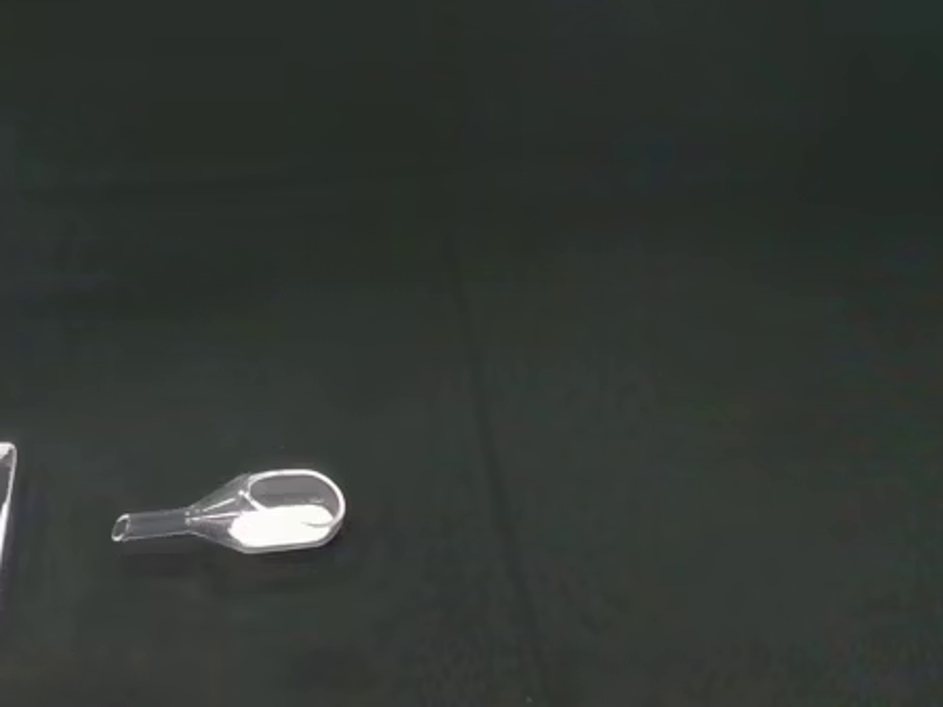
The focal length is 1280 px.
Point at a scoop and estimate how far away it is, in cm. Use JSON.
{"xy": [243, 514], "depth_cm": 58.6}
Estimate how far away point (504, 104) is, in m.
0.848
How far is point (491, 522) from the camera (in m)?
0.595
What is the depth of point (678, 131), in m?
0.820
